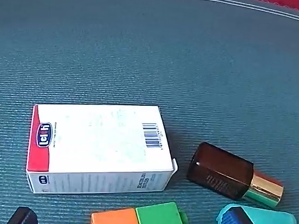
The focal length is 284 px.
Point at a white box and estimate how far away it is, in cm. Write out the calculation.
Position in the image: (99, 149)
Opposite edges: (28, 149), (169, 149)
Apparent size = 169 − 28 = 141 px
True size ≈ 7.3 cm
Distance from the camera = focal length × true size / apparent size = 284 × 7.3 / 141 = 14.7 cm
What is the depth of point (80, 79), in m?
0.217
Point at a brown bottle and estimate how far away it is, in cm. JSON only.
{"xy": [234, 176], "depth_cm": 15.0}
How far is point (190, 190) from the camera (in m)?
0.162
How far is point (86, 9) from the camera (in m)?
0.307
